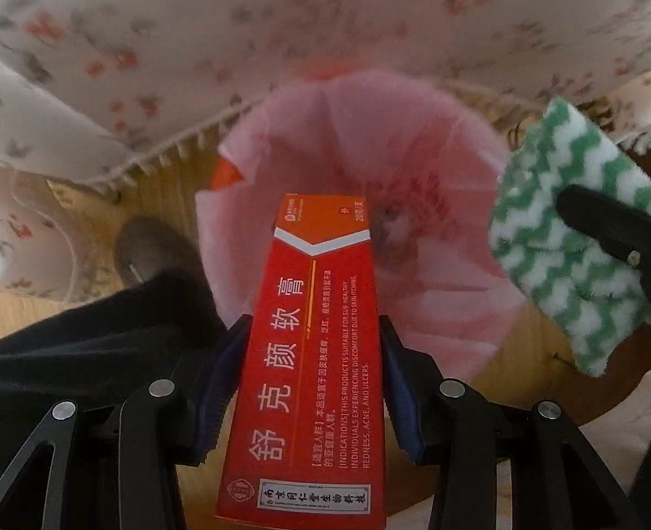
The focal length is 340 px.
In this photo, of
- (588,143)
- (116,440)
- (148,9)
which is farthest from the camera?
(148,9)

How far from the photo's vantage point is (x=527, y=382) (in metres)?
0.608

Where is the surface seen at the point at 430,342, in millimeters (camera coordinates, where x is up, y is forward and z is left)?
(-84, 346, -112)

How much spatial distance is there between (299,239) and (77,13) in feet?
0.486

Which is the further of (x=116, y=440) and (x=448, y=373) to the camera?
(x=448, y=373)

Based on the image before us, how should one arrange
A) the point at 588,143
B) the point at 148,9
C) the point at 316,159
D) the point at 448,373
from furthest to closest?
the point at 316,159
the point at 448,373
the point at 148,9
the point at 588,143

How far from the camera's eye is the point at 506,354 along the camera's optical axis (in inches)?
23.72

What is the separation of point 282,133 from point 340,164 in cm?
14.2

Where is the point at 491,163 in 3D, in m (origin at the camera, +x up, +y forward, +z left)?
(0.096, 0.295, -0.164)

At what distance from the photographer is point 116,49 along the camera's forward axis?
13.0 cm

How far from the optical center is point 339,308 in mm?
113

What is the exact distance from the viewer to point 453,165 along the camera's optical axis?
34.5cm

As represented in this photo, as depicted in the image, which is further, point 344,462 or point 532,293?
point 532,293

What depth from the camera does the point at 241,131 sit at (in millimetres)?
265

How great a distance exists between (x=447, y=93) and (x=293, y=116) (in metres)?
0.156

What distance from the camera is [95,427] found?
2.57 inches

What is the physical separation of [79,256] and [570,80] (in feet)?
1.872

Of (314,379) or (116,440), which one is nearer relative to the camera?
(116,440)

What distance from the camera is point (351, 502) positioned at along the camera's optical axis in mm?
67

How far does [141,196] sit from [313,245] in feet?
1.692

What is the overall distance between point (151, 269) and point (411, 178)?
396 mm

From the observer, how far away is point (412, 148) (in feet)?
1.217

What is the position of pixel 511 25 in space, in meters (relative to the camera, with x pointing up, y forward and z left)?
(0.165, 0.168, -0.136)
